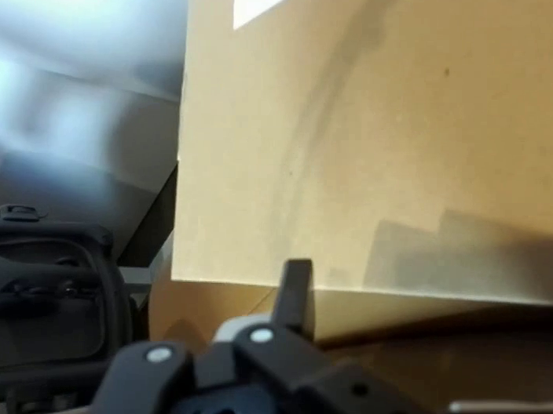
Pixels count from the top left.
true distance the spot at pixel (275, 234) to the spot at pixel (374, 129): 2.4 inches.
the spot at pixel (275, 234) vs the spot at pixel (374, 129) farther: The spot at pixel (275, 234).
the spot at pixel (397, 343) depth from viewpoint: 11.6 inches.
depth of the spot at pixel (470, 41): 5.8 inches.
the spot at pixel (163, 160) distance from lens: 80.9 inches.
